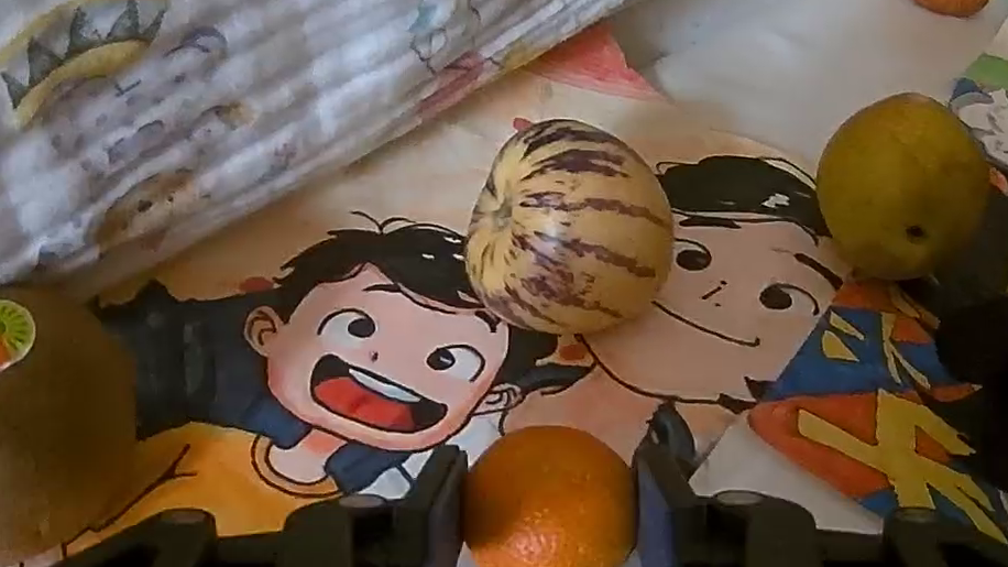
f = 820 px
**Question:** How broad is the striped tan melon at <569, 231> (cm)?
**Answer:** 4.9

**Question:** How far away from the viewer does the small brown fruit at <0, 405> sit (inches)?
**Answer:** 5.0

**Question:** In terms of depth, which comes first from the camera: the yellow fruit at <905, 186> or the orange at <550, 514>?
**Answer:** orange

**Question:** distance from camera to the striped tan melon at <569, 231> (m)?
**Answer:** 0.186

